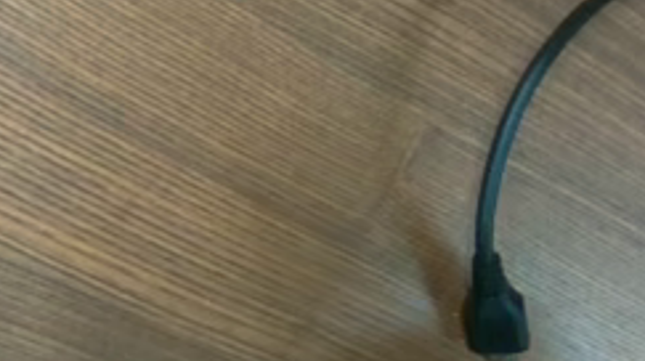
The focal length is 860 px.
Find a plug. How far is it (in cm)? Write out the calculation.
Location: (495, 317)
Edges: (484, 257), (500, 354)
Apparent span = √((500 − 484)² + (354 − 257)²) = 98 px
Actual span ≈ 3.7 cm
Depth = focal length × actual span / apparent span = 860 × 3.7 / 98 = 32.5 cm
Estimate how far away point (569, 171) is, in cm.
30.6
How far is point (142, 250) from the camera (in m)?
0.278
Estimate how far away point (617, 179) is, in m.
0.312
